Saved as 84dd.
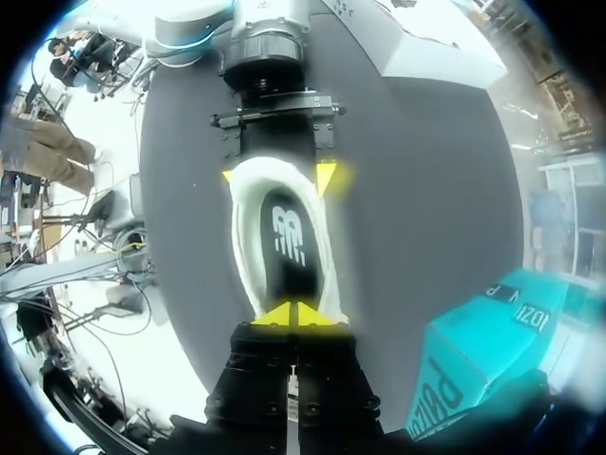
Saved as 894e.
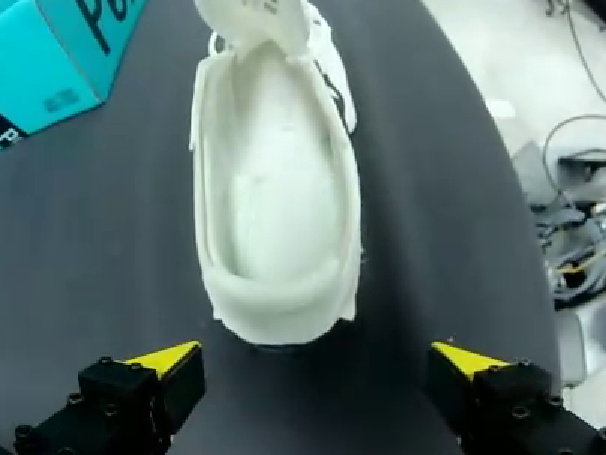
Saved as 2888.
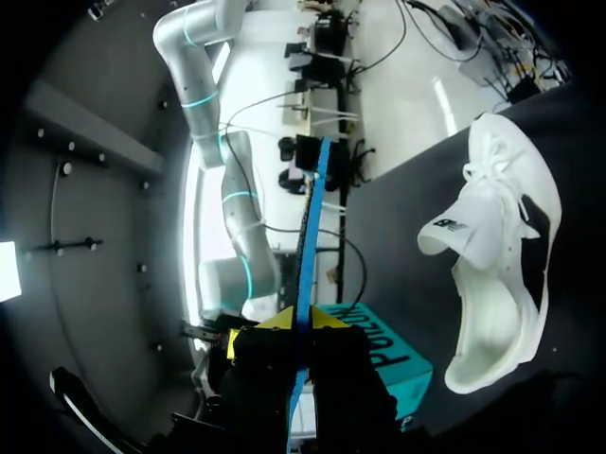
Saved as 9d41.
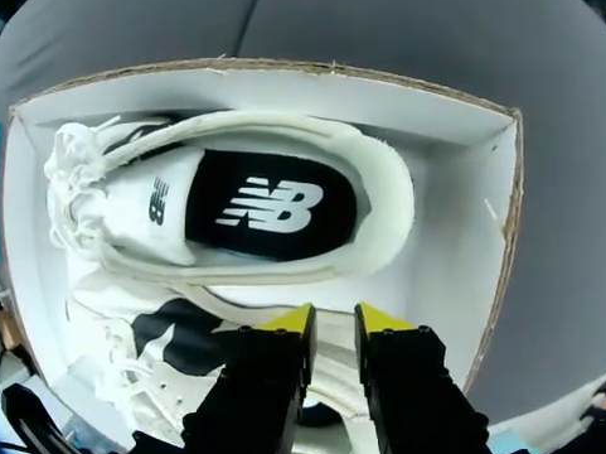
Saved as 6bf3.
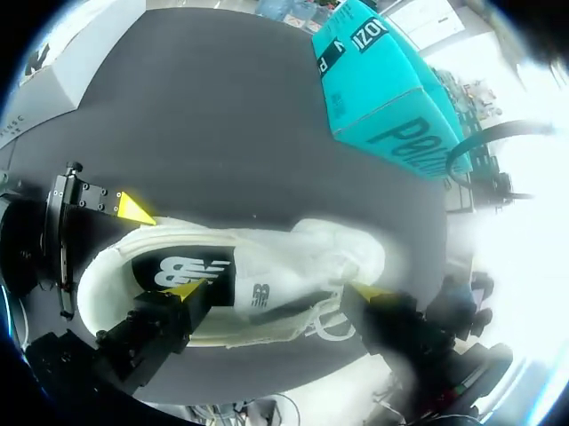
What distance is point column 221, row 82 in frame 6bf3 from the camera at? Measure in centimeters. 19.0 cm
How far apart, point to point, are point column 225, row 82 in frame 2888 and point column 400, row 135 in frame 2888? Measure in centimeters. 348.2 cm
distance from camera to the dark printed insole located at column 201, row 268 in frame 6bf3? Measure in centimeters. 13.3 cm
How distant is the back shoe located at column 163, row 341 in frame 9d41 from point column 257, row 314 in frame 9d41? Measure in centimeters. 7.1 cm
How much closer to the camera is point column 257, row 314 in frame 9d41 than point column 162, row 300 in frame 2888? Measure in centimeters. 245.3 cm
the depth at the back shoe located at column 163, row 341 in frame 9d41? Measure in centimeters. 14.4 cm
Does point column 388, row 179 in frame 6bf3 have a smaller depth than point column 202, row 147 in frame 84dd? No
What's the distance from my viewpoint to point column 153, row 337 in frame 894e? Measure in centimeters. 20.0 cm
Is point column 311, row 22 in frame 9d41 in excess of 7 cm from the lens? Yes
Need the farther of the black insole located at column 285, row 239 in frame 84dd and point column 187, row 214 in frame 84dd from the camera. Point column 187, row 214 in frame 84dd
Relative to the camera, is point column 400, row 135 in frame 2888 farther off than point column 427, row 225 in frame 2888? Yes
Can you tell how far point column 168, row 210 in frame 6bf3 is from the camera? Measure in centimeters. 16.1 cm
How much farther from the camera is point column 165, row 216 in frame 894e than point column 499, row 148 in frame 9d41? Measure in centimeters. 13.8 cm
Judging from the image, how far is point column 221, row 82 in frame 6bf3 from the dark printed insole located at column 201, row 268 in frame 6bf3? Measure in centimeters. 22.2 cm
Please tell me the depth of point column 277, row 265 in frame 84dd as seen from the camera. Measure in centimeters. 20.0 cm
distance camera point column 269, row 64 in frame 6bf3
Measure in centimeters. 22.2 cm
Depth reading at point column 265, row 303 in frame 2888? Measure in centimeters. 280.4 cm
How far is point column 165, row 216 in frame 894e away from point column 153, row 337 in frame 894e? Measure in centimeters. 9.1 cm
